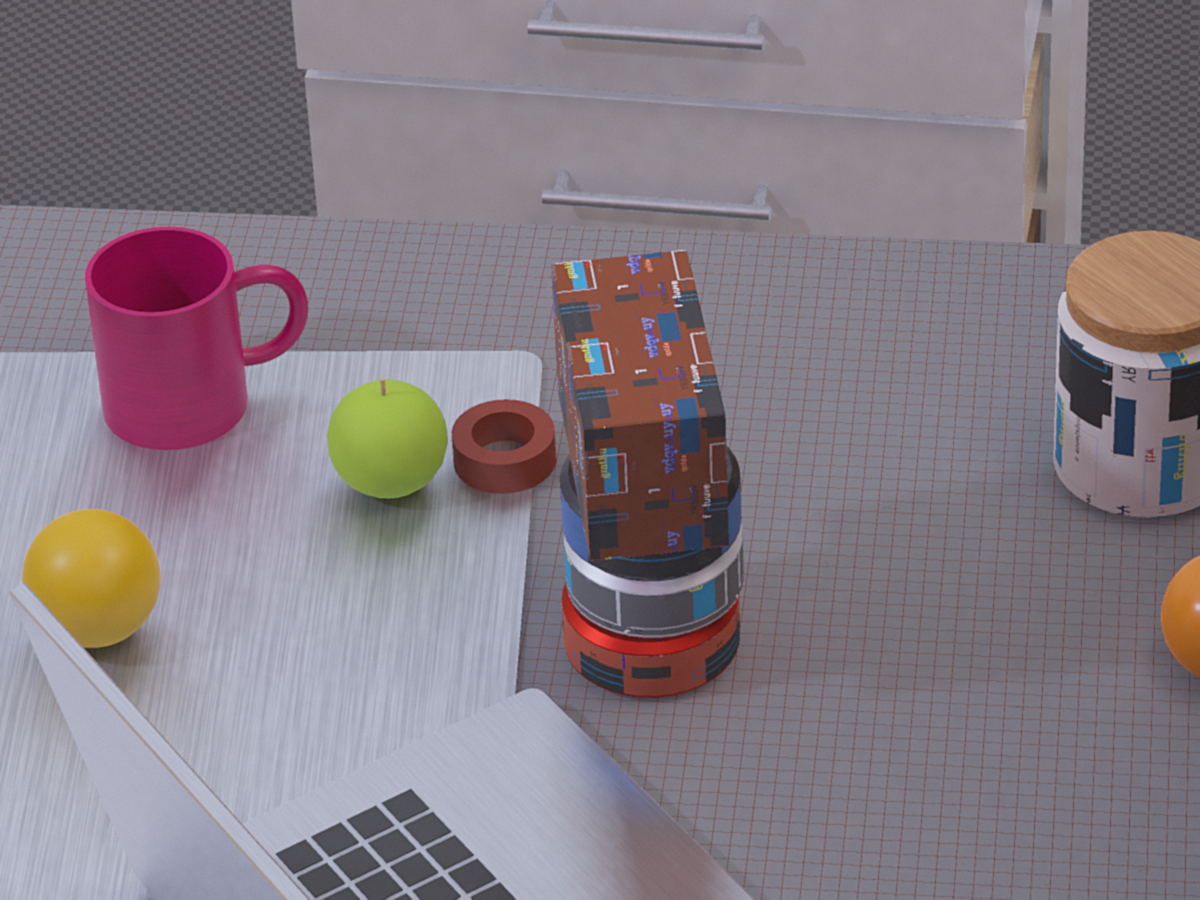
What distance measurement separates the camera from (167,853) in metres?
2.038

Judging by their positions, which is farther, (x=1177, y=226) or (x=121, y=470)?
(x=1177, y=226)

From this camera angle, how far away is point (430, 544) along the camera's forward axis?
7.664ft

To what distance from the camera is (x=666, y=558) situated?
7.194 feet

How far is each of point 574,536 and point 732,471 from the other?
0.263ft

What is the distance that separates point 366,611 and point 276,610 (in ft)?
0.145

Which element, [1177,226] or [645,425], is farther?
[1177,226]

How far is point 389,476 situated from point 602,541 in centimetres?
20.8

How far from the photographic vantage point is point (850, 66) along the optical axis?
11.009 feet

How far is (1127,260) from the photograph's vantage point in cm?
230.2

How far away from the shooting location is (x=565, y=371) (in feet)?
7.184

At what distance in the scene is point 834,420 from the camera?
2.404 metres

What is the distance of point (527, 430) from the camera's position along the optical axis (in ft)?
7.827

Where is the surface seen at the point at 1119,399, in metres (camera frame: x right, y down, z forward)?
(0.251, -0.024, 2.285)

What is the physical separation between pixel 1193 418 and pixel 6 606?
23.09 inches

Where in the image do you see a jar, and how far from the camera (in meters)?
(1131, 375), 2.273 meters

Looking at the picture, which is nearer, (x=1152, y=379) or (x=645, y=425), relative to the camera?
(x=645, y=425)

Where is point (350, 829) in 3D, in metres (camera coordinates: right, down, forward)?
(-0.114, 0.174, 2.163)
